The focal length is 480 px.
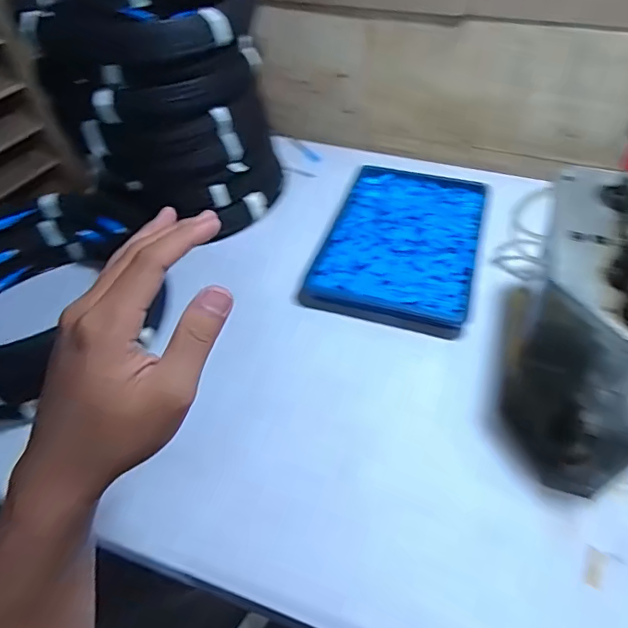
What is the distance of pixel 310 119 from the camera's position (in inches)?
38.86

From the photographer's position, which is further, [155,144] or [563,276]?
[155,144]

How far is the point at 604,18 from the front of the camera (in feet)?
2.056

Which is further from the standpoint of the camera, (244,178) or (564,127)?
(564,127)

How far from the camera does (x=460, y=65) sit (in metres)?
0.892

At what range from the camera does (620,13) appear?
2.025 feet

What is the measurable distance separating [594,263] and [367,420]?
12.13 inches

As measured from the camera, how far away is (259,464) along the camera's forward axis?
0.547 m

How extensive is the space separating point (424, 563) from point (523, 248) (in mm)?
440

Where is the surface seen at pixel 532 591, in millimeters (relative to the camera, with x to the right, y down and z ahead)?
(205, 252, 469)

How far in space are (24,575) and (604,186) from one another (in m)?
0.548

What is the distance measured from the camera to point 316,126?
1001 millimetres

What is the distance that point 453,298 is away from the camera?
664mm

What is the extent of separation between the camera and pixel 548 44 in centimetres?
73.7

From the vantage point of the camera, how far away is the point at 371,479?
54.9cm

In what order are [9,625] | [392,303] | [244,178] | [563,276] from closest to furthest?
1. [9,625]
2. [563,276]
3. [392,303]
4. [244,178]

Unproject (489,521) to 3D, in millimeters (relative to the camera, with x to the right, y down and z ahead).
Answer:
(182, 206, 509)

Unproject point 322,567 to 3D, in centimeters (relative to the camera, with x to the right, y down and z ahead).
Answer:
(1.3, 24.3, 51.8)

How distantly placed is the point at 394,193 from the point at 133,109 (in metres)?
0.417

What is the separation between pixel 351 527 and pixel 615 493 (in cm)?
27.0

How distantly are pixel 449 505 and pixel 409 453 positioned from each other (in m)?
0.064

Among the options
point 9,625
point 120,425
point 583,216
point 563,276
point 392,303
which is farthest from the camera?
point 392,303

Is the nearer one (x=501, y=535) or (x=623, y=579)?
(x=623, y=579)
